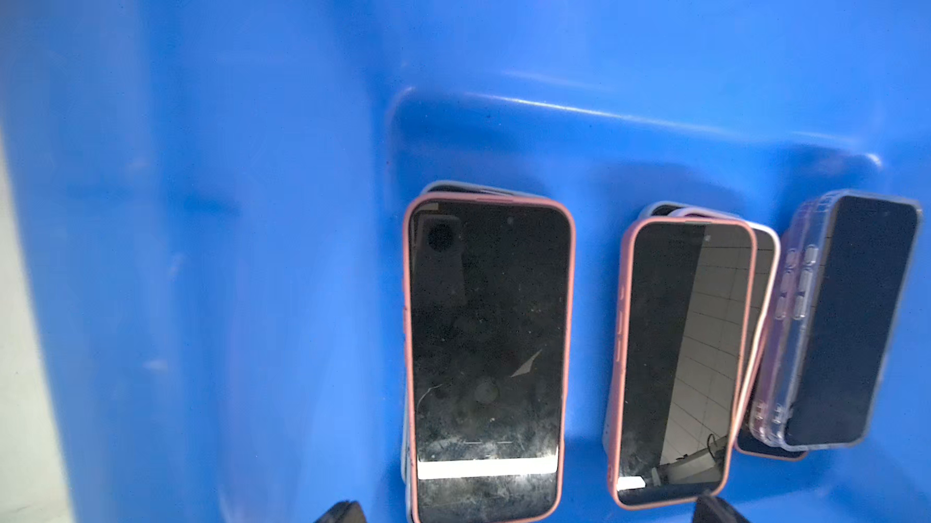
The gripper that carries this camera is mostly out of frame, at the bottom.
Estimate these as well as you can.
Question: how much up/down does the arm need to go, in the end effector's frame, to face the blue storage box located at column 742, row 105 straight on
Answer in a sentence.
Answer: That's 9.7 cm up, gripper frame.

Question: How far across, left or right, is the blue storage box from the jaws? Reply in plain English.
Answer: 12.9 cm right to line up with the blue storage box.

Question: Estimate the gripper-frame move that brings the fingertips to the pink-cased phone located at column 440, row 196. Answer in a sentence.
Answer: The hand-frame displacement from the fingertips to the pink-cased phone located at column 440, row 196 is 2.9 cm left, 6.4 cm up and 8.1 cm forward.

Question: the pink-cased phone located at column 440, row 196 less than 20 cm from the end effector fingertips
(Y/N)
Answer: Y.

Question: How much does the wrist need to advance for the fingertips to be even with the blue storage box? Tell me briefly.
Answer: 16.4 cm forward.

